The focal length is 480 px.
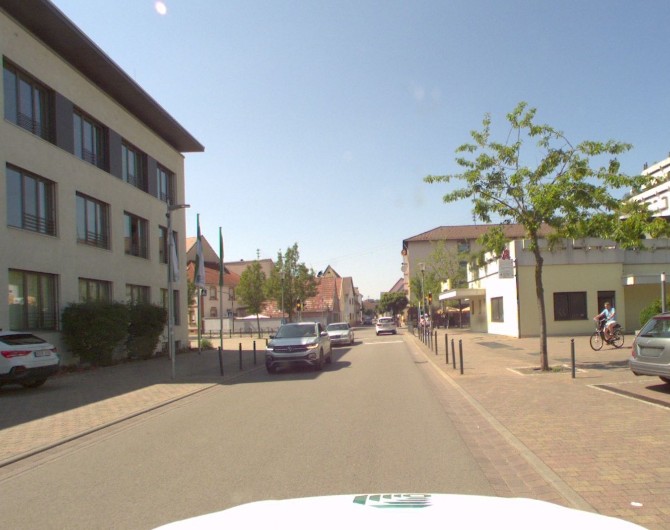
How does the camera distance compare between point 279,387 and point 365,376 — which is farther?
point 365,376

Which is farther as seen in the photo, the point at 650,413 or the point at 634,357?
the point at 634,357

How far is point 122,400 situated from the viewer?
10537 millimetres

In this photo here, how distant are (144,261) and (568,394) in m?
21.2

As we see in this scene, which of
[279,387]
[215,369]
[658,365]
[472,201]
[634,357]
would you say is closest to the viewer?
[658,365]

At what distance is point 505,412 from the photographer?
709 cm

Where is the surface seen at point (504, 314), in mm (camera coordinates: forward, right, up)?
(27685, 10266, -2924)

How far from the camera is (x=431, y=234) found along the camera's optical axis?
69945 millimetres

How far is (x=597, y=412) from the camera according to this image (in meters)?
6.65

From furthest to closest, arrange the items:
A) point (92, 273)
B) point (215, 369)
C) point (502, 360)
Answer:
point (92, 273) → point (215, 369) → point (502, 360)

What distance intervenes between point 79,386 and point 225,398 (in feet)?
18.1

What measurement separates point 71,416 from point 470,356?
13.0 metres

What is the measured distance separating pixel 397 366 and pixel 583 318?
14.8 metres

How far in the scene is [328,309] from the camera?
61.4 metres

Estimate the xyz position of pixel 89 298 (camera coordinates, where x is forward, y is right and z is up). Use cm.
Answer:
(1813, -856, -125)

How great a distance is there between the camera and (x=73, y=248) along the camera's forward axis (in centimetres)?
1923

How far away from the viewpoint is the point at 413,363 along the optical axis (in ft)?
55.9

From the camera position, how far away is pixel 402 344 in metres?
27.7

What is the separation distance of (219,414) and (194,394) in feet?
10.4

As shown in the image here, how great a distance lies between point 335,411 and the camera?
788 centimetres

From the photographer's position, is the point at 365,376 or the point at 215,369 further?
the point at 215,369

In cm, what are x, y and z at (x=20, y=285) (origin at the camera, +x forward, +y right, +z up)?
(1696, -1013, -75)

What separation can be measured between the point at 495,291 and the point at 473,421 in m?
24.5
